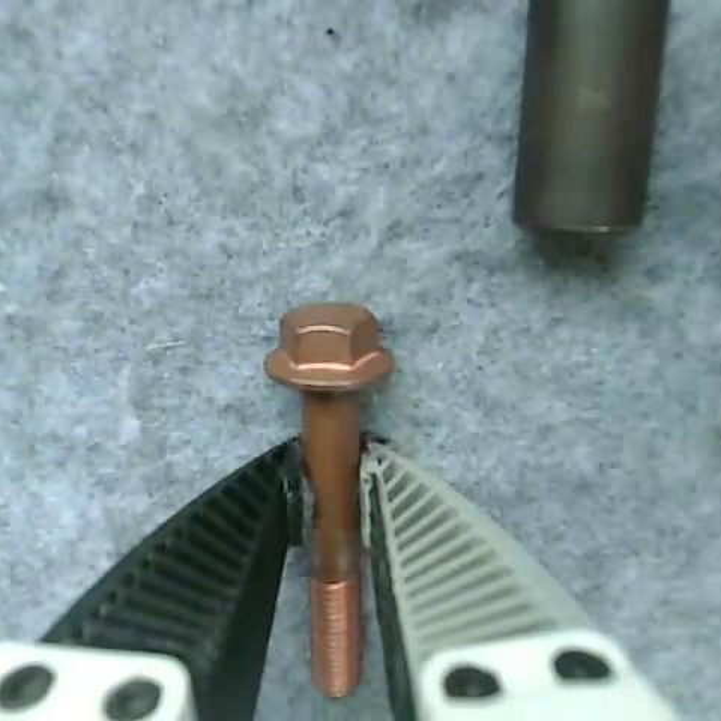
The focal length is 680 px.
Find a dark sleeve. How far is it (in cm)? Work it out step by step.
Position in the image: (591, 113)
Endpoints: (520, 108), (656, 119)
Size in the image = √((656 − 520)² + (119 − 108)²) = 136 px
Actual size ≈ 1.7 cm
Depth = focal length × actual size / size in the image = 680 × 1.7 / 136 = 8.5 cm
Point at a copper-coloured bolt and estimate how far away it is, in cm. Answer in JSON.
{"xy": [329, 361], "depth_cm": 10.0}
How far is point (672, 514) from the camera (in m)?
0.111
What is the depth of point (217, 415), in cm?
11.6
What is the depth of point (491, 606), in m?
0.083
